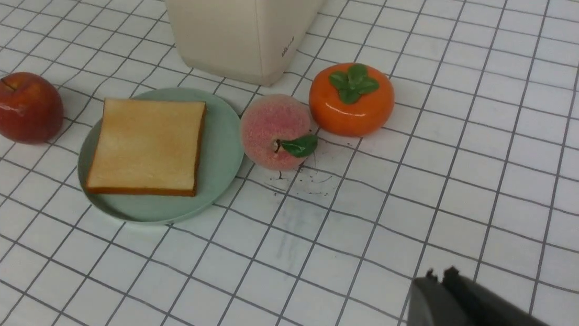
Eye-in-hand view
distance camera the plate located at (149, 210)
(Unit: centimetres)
48.6 cm.

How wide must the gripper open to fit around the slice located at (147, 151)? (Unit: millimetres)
112 mm.

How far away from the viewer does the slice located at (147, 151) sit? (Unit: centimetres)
48.8 cm.

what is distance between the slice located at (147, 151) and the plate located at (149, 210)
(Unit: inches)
2.4 in.

